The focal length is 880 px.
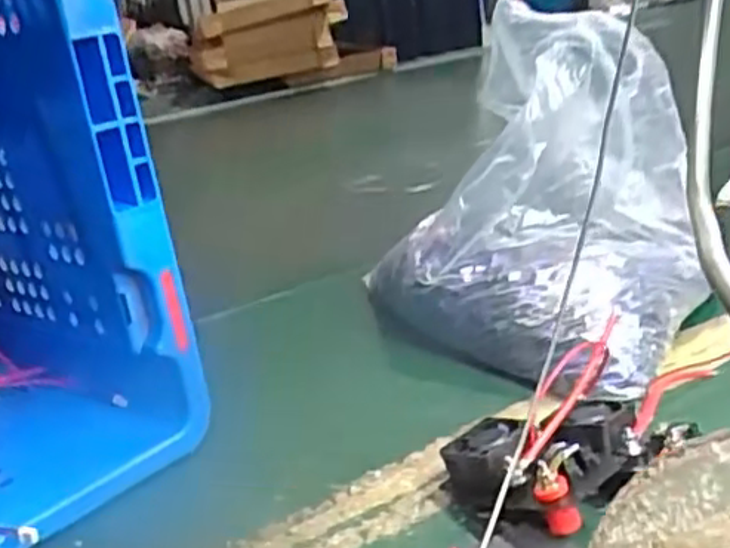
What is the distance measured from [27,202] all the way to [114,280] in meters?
0.090

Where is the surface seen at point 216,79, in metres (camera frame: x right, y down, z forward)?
(-0.260, -0.342, 1.550)

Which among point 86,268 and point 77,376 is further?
point 77,376

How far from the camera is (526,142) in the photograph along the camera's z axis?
1.965ft

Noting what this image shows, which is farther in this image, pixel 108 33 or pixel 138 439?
pixel 138 439

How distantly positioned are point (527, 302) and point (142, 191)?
0.811ft

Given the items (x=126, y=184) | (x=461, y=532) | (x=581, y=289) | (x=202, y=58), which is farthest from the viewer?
(x=202, y=58)

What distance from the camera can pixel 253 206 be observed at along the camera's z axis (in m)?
1.303

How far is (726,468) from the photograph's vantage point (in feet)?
0.670

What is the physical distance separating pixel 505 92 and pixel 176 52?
126.7cm

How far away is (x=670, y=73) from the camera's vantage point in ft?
1.931

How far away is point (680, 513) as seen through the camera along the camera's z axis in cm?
22.1

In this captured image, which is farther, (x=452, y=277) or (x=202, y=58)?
(x=202, y=58)

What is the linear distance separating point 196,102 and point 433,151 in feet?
2.044

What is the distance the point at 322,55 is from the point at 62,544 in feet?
4.205

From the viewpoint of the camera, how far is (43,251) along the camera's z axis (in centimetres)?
54.6

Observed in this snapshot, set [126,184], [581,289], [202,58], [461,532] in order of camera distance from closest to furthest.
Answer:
[461,532] → [126,184] → [581,289] → [202,58]

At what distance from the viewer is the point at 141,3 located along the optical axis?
6.863 ft

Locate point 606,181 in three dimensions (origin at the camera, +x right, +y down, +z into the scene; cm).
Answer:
(17.3, -6.6, 62.8)

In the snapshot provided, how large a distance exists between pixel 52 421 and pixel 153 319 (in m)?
0.116

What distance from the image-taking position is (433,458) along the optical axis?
50.8 centimetres

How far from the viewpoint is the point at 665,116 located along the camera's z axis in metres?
0.608

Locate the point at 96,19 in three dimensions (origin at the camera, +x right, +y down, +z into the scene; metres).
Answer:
(-0.141, -0.133, 0.464)
